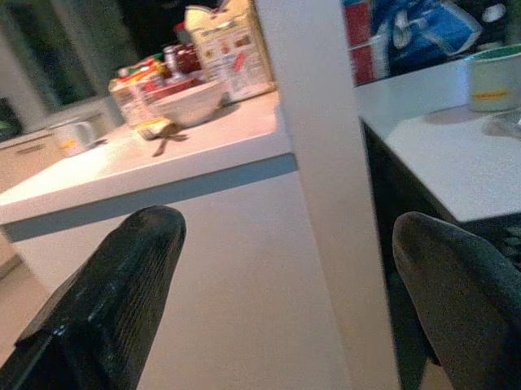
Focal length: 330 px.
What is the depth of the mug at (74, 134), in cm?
76.4
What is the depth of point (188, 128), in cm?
65.4
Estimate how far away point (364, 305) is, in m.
0.586
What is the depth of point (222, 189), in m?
0.497
